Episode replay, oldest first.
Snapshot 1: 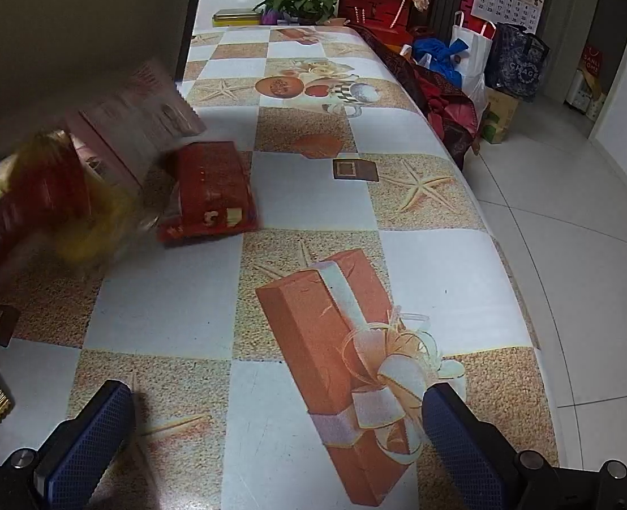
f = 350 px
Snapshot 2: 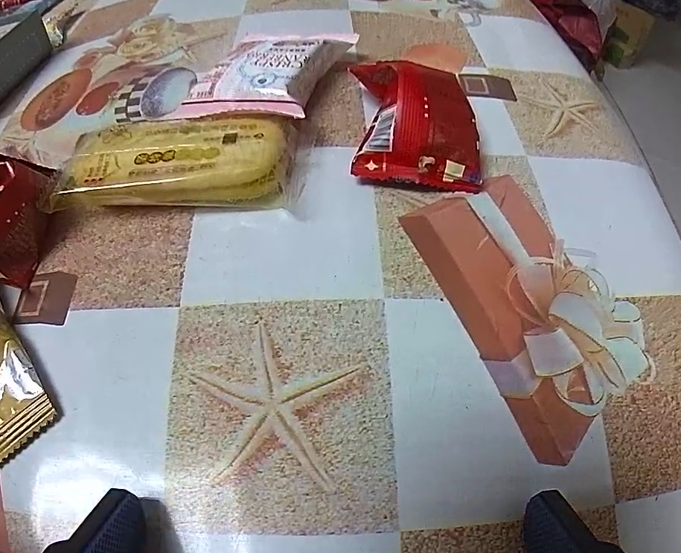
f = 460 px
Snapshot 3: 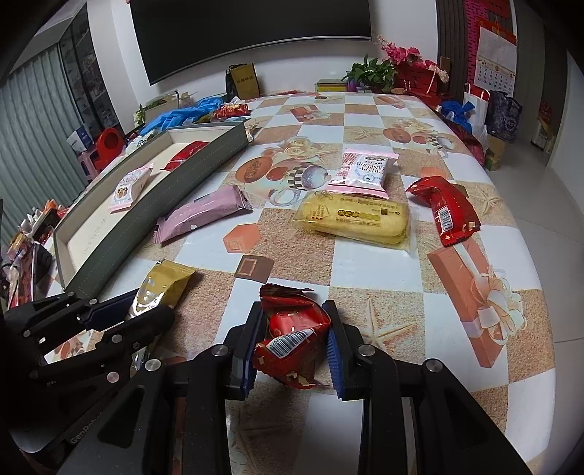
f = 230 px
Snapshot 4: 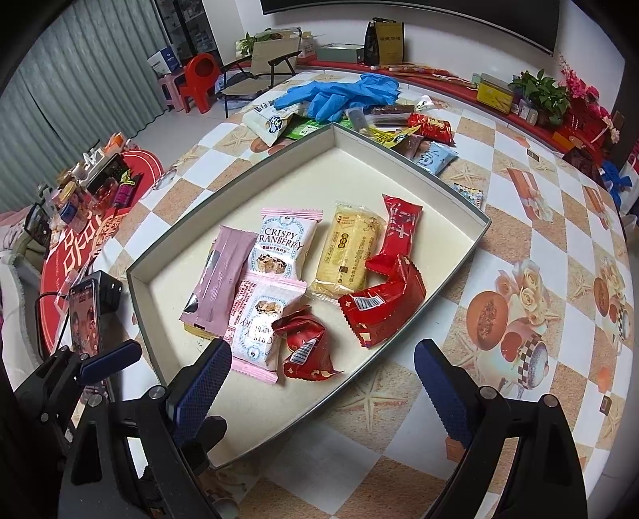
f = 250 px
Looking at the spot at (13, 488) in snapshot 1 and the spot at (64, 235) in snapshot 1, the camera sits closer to the spot at (13, 488) in snapshot 1.
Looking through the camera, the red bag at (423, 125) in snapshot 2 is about 15 cm away.
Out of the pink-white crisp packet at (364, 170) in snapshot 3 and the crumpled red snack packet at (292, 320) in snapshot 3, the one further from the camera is the pink-white crisp packet.
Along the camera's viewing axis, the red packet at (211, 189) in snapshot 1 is 15 cm out.
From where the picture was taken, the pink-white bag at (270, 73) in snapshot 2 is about 16 cm away.
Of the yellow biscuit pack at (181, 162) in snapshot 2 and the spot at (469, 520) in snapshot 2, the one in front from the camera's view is the spot at (469, 520) in snapshot 2.
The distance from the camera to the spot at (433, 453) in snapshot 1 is 10 cm.
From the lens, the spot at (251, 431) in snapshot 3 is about 9 cm away.
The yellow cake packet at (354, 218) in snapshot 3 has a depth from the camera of 15 cm.
